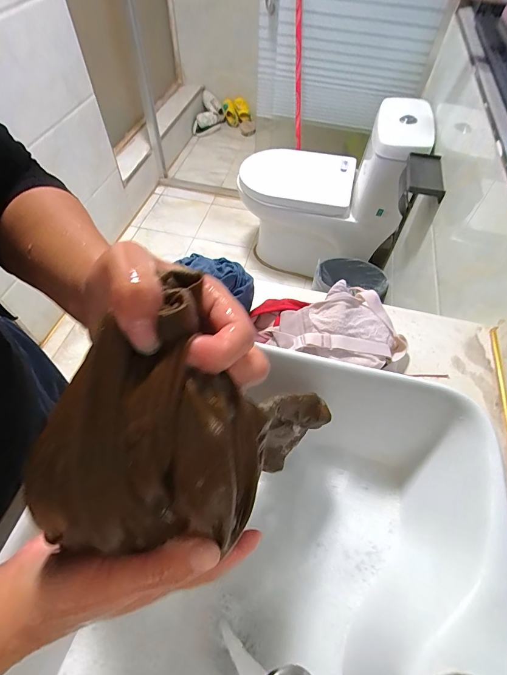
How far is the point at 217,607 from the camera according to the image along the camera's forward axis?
31.2 centimetres

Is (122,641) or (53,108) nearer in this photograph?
(122,641)

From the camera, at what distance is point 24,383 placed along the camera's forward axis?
0.400m

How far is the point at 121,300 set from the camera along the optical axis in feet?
0.487

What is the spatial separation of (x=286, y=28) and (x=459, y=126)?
641mm

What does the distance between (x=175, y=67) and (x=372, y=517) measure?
225.0 centimetres

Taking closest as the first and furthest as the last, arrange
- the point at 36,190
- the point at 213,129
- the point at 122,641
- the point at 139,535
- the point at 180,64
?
the point at 139,535
the point at 36,190
the point at 122,641
the point at 180,64
the point at 213,129

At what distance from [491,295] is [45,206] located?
0.643 meters

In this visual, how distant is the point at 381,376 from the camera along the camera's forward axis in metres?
0.335

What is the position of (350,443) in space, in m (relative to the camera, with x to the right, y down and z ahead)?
(0.107, 0.117, 0.380)

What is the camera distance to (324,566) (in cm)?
33.0

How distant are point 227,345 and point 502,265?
23.89 inches

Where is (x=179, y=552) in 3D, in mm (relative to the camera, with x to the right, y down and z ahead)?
(-37, 107, 172)

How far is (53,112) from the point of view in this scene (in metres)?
1.150

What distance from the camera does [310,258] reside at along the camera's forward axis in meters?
1.448

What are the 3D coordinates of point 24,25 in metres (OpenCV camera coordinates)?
(-0.666, -0.909, 1.004)

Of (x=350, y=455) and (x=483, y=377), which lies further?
(x=483, y=377)

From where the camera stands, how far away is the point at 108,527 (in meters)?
0.161

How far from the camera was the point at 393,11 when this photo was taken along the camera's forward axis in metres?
1.044

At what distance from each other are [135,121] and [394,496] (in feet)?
6.173

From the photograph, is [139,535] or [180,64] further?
[180,64]

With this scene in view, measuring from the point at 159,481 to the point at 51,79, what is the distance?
1.439 meters

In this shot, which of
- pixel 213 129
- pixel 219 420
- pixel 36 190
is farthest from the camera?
pixel 213 129
